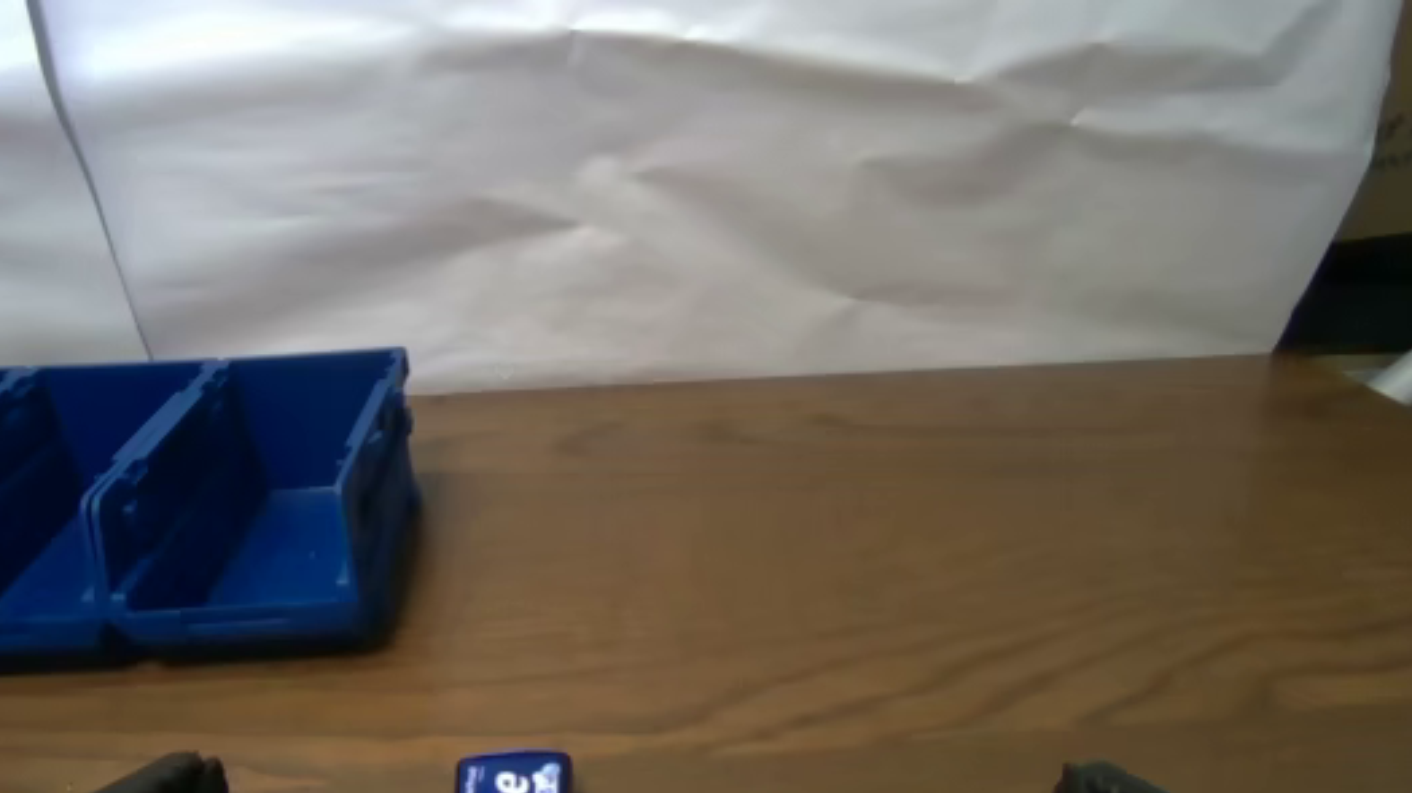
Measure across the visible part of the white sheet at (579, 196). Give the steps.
True span ≈ 81.1 cm
Edge pixels: (106, 196), (1354, 196)
Span in the image = 1354 - 106 = 1248 px
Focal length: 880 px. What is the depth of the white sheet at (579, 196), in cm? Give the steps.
Distance = focal length * true span / span in the image = 880 * 81.1 / 1248 = 57.2 cm
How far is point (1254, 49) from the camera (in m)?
0.542
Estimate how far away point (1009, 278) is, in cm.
60.6
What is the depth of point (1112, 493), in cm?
48.2
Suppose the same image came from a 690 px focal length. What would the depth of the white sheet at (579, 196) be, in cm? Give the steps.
Distance = focal length * true span / span in the image = 690 * 81.1 / 1248 = 44.8 cm
